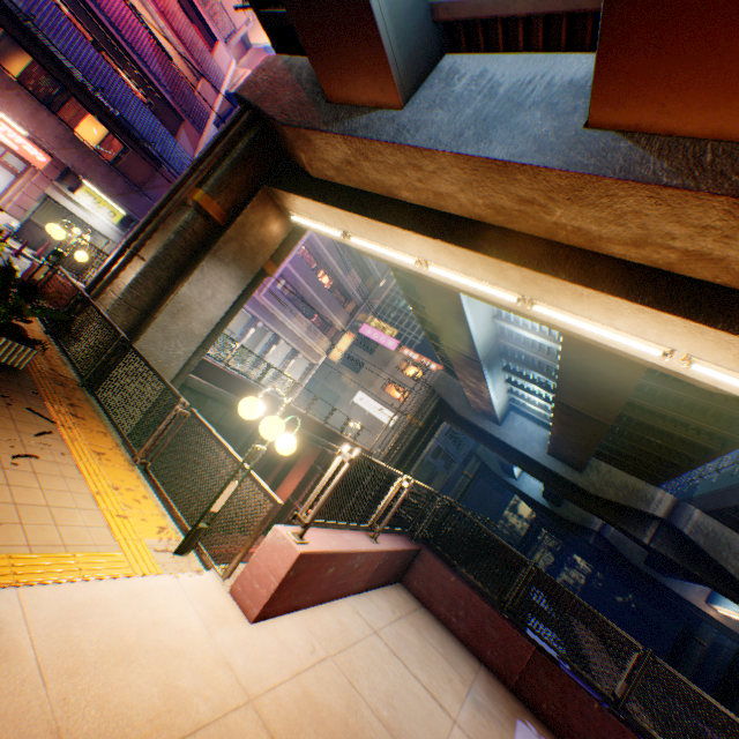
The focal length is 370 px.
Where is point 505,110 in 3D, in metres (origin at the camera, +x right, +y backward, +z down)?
(2.14, -5.82, -4.08)

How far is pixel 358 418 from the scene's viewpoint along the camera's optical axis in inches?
1709

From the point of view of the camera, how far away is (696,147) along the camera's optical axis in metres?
4.36

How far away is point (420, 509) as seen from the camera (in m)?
8.79

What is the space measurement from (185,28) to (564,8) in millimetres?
24732

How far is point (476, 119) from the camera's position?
5.98 meters

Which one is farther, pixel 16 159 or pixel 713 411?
pixel 16 159

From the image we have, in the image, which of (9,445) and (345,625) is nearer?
(9,445)

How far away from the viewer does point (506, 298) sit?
23.5ft

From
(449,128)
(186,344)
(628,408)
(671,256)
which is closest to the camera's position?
(671,256)

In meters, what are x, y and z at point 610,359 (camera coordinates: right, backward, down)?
(6.39, -9.81, -0.26)

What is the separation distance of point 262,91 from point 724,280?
10.4 metres

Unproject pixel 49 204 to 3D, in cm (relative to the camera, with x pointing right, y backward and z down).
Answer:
(-1682, -1939, -863)

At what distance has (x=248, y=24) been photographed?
24.8 metres

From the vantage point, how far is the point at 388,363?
44844 mm

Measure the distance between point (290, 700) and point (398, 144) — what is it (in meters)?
7.81

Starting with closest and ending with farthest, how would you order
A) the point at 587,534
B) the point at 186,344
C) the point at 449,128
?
the point at 449,128
the point at 186,344
the point at 587,534

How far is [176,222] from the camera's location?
31.9 ft

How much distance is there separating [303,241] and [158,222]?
64.2 ft

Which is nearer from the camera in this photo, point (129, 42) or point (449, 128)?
point (449, 128)

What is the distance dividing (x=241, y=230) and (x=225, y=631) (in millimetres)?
9459

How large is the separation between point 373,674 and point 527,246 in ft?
22.3

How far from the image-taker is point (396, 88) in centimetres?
659
